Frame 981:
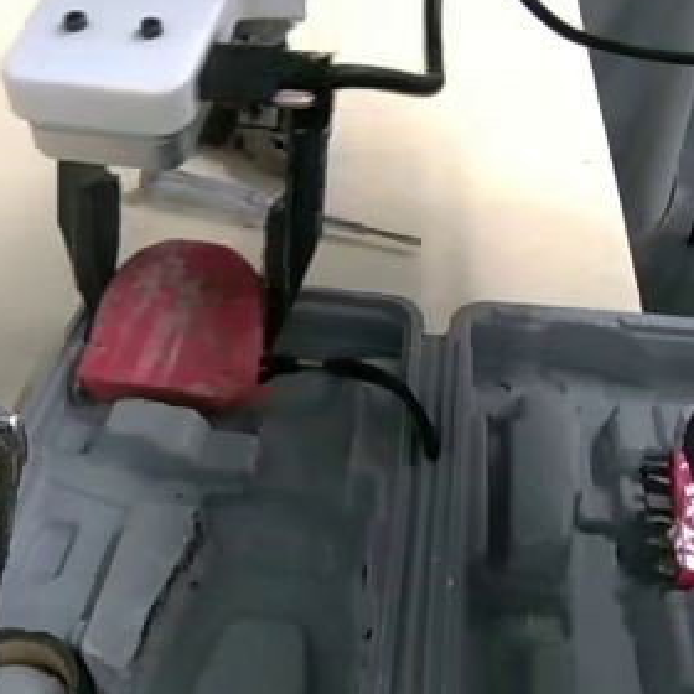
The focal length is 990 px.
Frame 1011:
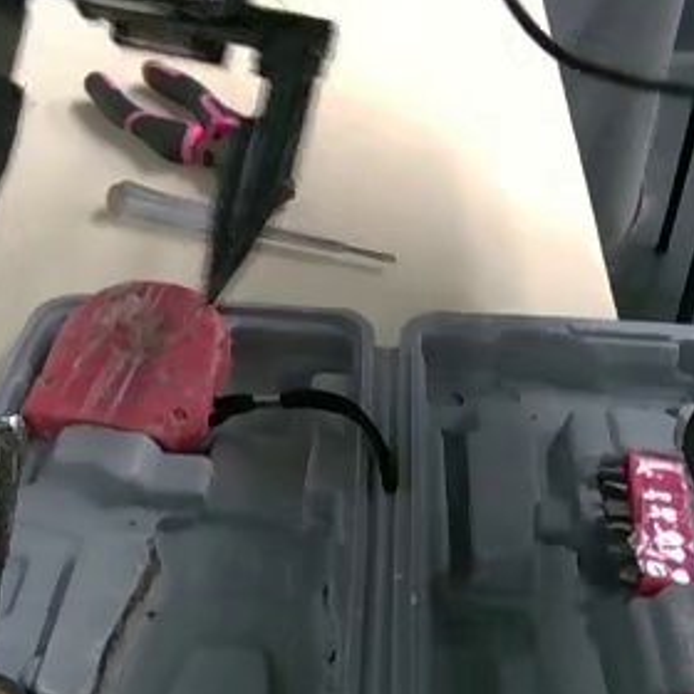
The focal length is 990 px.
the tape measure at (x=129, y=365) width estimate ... 2.3 inches.
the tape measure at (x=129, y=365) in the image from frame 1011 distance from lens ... 12.2 inches.
